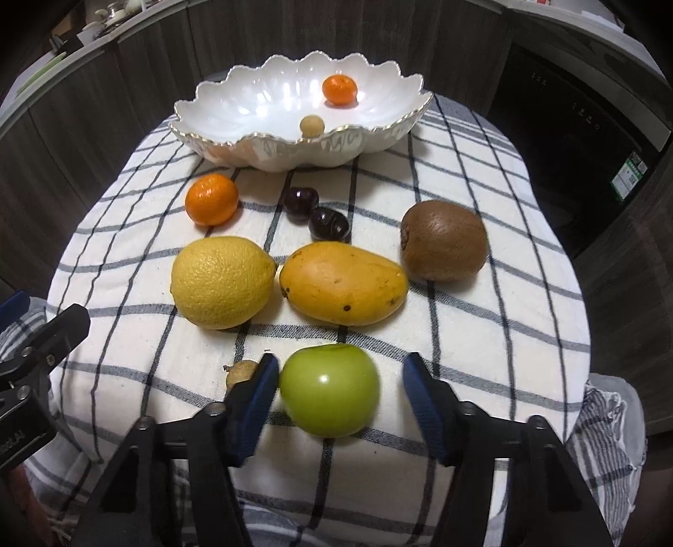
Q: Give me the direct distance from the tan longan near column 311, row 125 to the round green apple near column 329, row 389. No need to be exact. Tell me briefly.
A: ~25 cm
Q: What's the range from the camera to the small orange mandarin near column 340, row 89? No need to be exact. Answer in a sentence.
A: The camera is 26 cm from the small orange mandarin near column 340, row 89.
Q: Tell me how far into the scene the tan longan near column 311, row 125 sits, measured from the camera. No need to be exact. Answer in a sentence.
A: It's 23 cm away.
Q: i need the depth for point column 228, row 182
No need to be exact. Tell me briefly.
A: Approximately 18 cm.
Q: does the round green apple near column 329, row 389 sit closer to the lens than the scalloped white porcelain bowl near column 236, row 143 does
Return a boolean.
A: true
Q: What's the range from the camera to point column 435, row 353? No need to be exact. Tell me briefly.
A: Looks like 15 cm.
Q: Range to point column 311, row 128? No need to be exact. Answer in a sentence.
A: I'd estimate 23 cm.
